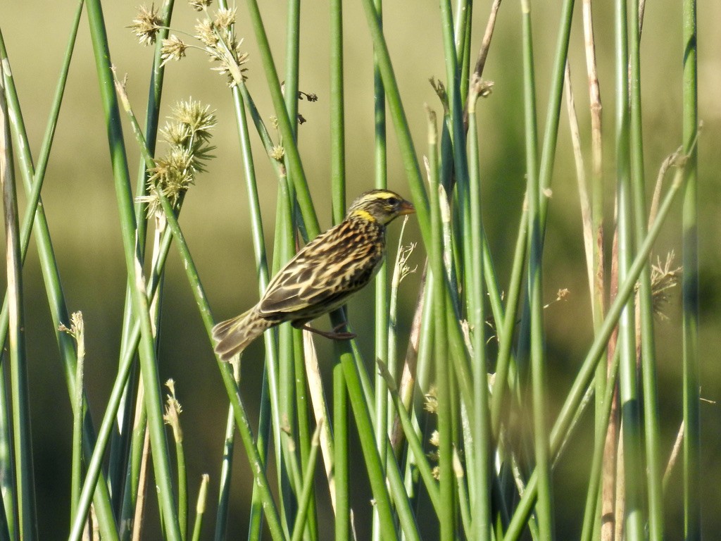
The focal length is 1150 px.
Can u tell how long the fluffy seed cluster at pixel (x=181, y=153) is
6.0 cm.
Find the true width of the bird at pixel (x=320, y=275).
5.8 cm.
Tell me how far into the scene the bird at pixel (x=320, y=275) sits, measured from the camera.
66.1 cm.
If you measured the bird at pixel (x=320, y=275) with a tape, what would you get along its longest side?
14.1 cm.
